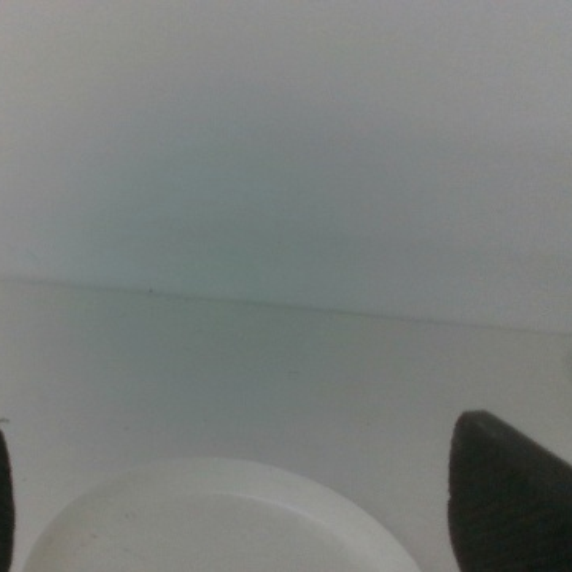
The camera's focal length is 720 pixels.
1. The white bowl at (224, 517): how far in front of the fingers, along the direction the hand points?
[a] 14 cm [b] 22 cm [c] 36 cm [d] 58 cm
[b]
